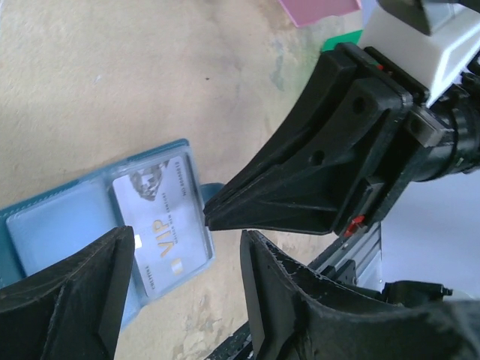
Would you say the white credit card marked VIP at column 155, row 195 is left or right of the gripper? Answer: Left.
Estimate how much forward motion is left before the fingertips draw even with the white credit card marked VIP. In mm, please. A rough figure will do. Answer: About 57 millimeters.
